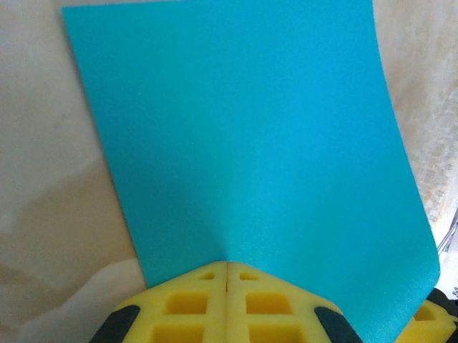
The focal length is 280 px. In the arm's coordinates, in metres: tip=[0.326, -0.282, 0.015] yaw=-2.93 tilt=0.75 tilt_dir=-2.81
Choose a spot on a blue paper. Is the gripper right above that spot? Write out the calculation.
Blue paper: pixel (244, 114)
Spot straight below the gripper: (223, 274)
Gap right in the picture ≈ 0.006 m
Gap up in the picture ≈ 0.053 m
Picture right, in the arm's axes = (cos(yaw), sin(yaw)) = (cos(-2.93), sin(-2.93)) = (-0.978, -0.210)
Picture up, in the arm's axes = (-sin(yaw), cos(yaw)) = (0.210, -0.978)
Move = gap right × picture right + gap up × picture up = 0.006 × (-0.978, -0.210) + 0.053 × (0.210, -0.978) = (0.005, -0.053) m
New position = tip + move = (0.326, -0.282) + (0.005, -0.053) = (0.331, -0.335) m
Length of the move = √(0.005² + (-0.053)²) = 0.053 m
Lined up (within 0.02 m)? 0.053 ≥ 0.02, so no
